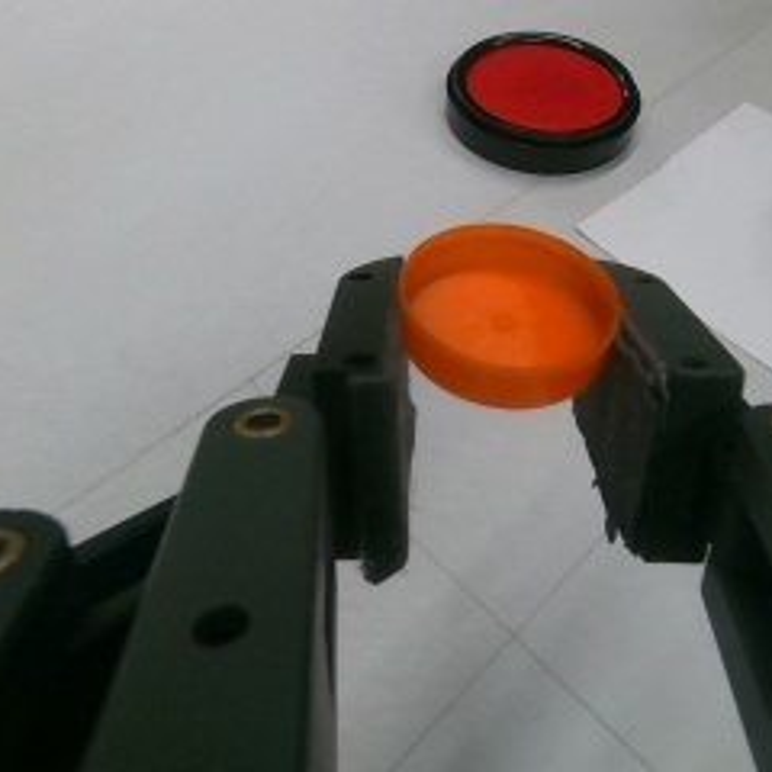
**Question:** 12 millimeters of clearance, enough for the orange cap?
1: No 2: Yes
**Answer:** 1

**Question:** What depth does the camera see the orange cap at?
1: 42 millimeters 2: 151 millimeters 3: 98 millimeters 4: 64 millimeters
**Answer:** 3

